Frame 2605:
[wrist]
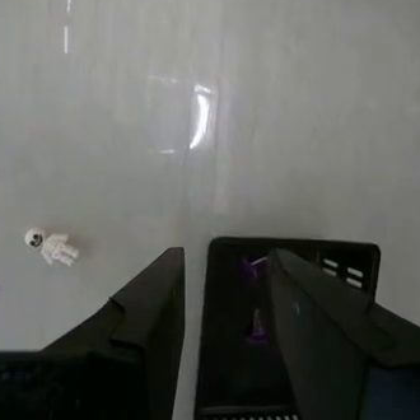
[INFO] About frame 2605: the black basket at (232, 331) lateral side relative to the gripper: right
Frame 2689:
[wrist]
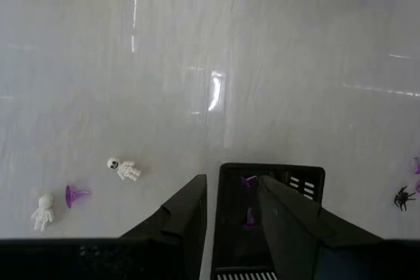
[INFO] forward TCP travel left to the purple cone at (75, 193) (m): 0.131
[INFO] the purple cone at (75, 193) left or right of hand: left
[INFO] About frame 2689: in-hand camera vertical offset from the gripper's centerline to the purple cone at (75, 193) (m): 0.086 down
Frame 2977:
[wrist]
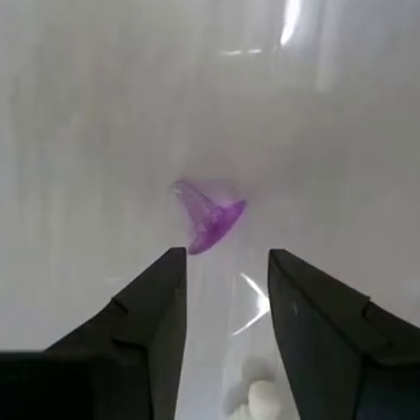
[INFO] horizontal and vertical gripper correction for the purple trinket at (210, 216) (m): 0.004 left, 0.002 up
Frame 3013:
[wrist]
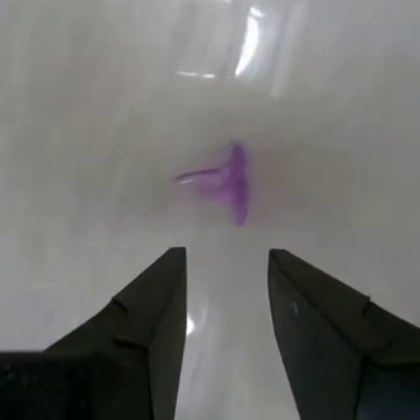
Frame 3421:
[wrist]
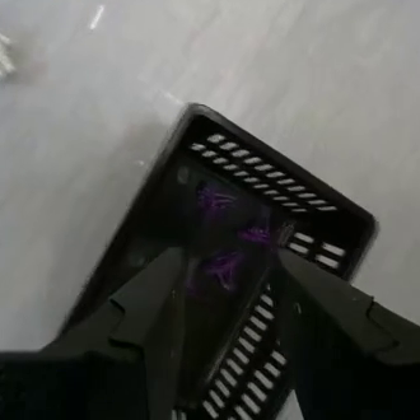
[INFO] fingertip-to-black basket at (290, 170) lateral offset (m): 0.035 right
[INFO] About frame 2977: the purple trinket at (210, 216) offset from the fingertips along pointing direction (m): 0.029
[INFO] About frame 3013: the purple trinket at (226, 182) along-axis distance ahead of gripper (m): 0.019
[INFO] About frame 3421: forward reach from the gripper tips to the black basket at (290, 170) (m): 0.085
